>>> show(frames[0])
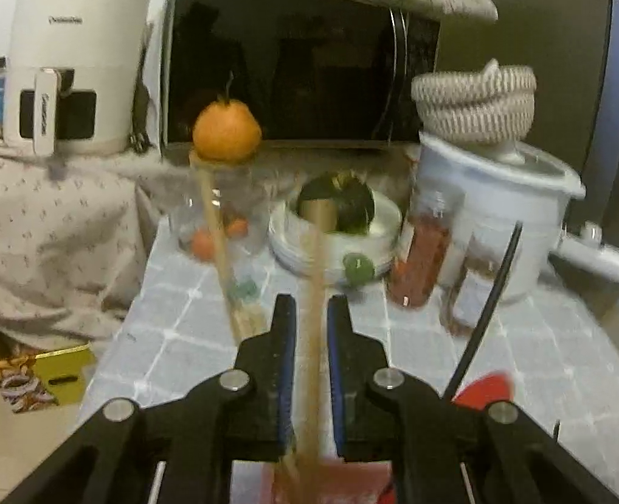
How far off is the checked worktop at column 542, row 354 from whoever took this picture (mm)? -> 365
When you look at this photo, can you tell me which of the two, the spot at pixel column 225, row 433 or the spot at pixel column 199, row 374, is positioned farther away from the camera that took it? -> spot at pixel column 199, row 374
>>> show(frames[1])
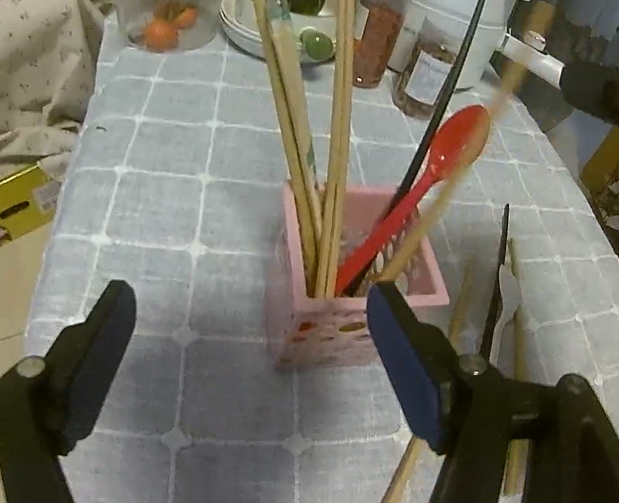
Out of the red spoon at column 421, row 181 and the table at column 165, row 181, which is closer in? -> red spoon
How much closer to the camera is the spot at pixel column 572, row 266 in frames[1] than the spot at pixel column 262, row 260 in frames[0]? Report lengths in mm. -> 120
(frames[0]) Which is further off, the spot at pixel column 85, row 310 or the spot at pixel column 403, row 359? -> spot at pixel column 85, row 310
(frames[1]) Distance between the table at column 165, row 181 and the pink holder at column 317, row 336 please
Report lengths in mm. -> 187
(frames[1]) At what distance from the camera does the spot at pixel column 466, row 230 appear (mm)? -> 352
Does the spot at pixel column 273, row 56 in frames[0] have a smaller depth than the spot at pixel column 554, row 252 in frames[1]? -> no
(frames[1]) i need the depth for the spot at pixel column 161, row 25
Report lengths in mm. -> 384
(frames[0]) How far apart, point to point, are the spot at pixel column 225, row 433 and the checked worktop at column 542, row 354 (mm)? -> 422
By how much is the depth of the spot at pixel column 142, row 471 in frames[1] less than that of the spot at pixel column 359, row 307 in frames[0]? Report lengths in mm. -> 236
